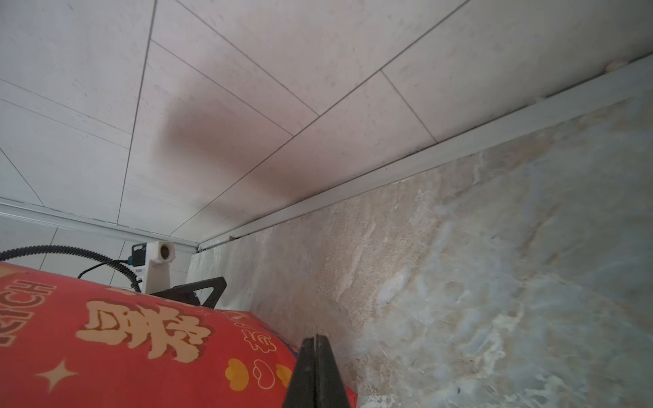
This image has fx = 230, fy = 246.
Quick one: depth of the surface at (462, 108)?
A) 2 inches B) 4 inches C) 1 inch D) 7 inches
D

Depth of the surface at (270, 395) from the viewer? A rough figure will do.
6 inches

Depth reading at the surface at (418, 112)?
A) 4 inches B) 7 inches
B

Could you estimate how far the surface at (399, 240) is from the camera?
A) 8 inches B) 4 inches
A

